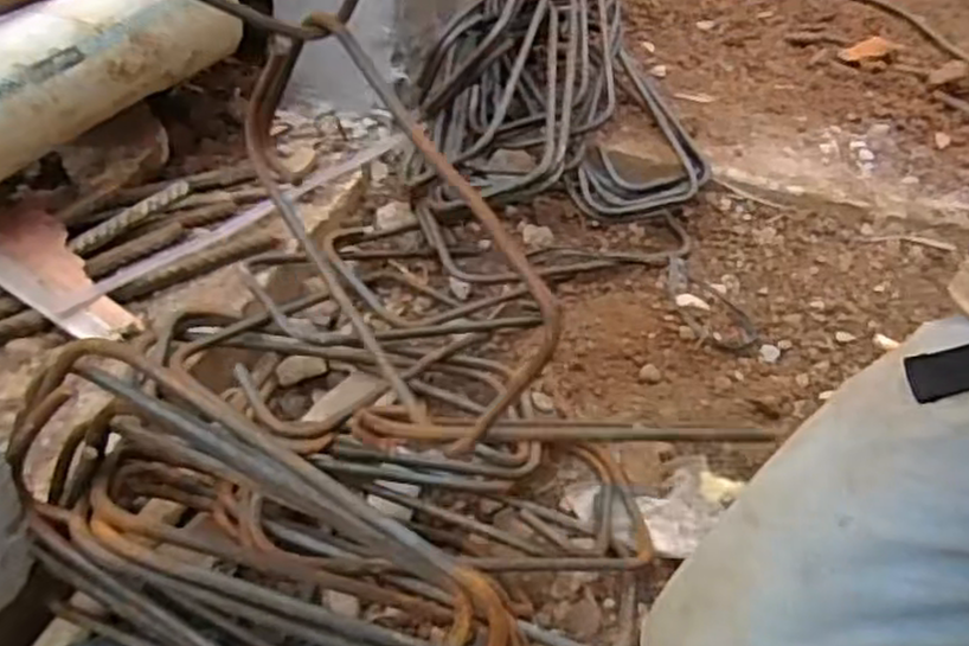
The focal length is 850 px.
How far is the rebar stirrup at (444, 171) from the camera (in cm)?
44.2
